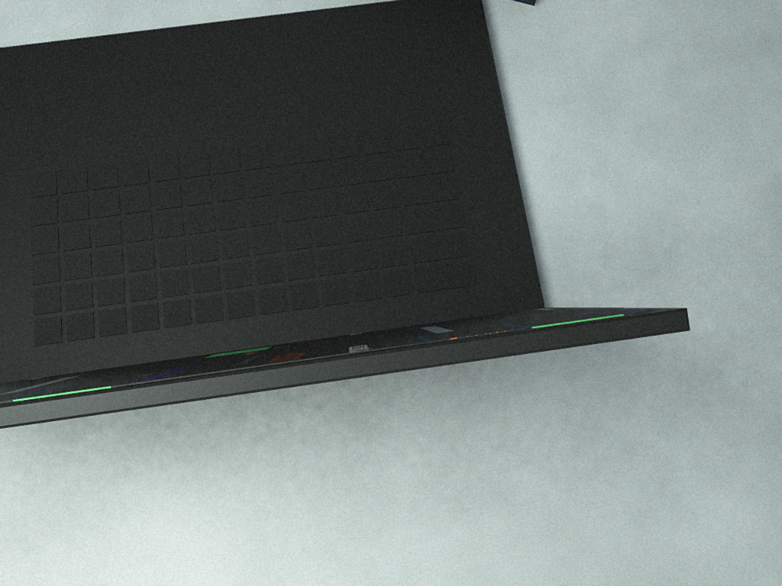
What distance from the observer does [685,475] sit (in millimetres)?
480

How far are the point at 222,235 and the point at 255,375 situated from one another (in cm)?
24.2

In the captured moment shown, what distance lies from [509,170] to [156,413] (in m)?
0.26

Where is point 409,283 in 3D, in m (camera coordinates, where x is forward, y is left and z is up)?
(0.498, -0.011, 0.006)

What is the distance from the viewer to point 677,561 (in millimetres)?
466

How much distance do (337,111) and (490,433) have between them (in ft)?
0.74

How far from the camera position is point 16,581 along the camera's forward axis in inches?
18.10

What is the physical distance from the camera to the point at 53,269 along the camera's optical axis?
498mm

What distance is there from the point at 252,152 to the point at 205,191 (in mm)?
39

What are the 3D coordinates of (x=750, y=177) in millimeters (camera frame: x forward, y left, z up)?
(534, -232, 75)

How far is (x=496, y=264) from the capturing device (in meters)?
0.50

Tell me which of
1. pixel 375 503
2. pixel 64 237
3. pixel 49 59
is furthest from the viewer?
pixel 49 59

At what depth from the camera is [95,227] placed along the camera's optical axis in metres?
0.51

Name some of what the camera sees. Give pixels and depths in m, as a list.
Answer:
- laptop [265, 211]: 0.510 m

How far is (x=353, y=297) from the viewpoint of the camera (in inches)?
19.52

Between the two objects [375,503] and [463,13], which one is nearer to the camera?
[375,503]

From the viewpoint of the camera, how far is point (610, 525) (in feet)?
1.55

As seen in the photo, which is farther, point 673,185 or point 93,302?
point 673,185
